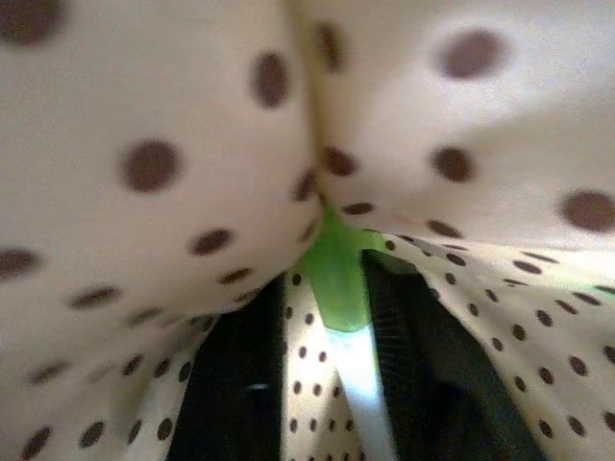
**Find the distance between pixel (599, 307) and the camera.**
76 millimetres

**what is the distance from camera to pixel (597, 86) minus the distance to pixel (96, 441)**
-33 millimetres

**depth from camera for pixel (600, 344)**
74 millimetres

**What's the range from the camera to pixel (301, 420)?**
111 millimetres

